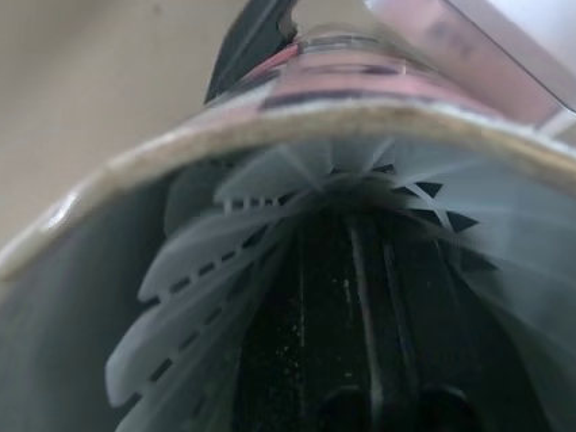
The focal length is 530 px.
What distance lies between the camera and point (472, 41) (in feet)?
0.222

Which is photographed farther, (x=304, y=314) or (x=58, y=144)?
(x=58, y=144)

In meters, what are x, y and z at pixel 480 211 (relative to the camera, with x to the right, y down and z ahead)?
(0.025, -0.001, 0.069)

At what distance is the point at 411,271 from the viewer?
6.8cm

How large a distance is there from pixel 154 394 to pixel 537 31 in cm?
6.2

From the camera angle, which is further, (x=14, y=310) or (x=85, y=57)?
(x=85, y=57)

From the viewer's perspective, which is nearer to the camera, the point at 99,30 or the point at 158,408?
the point at 158,408

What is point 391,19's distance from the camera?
0.070 m

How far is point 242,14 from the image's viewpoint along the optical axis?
129 mm

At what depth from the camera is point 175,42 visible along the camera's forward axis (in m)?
0.181

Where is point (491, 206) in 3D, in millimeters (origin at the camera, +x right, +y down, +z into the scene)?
(26, -1, 67)

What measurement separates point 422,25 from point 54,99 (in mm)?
140

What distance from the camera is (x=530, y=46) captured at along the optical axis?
0.208ft

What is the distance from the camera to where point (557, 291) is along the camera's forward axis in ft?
0.215

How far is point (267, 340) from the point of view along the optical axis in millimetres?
62

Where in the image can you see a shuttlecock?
[214,255]

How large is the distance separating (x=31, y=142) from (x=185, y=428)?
137mm
